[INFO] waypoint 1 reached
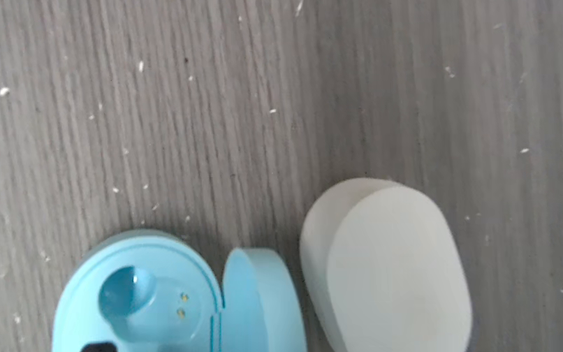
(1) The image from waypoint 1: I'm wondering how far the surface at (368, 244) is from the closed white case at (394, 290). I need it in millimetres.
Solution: 14 millimeters
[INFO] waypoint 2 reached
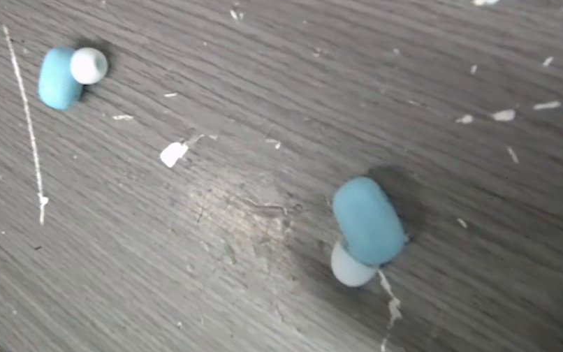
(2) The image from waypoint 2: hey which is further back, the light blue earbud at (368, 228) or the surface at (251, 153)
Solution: the surface at (251, 153)
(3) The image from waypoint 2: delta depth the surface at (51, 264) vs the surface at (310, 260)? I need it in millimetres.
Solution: 46 millimeters
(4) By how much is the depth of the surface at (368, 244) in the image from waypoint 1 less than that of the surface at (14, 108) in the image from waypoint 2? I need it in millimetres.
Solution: 61 millimeters
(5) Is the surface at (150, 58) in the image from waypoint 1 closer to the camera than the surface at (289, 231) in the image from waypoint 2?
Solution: yes
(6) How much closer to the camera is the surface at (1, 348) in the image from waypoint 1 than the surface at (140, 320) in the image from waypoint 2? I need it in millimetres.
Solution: 53 millimeters
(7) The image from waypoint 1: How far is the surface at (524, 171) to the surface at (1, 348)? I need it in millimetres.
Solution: 175 millimeters
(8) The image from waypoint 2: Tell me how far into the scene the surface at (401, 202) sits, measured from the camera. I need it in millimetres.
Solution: 129 millimeters
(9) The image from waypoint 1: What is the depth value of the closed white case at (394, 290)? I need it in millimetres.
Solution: 130 millimeters
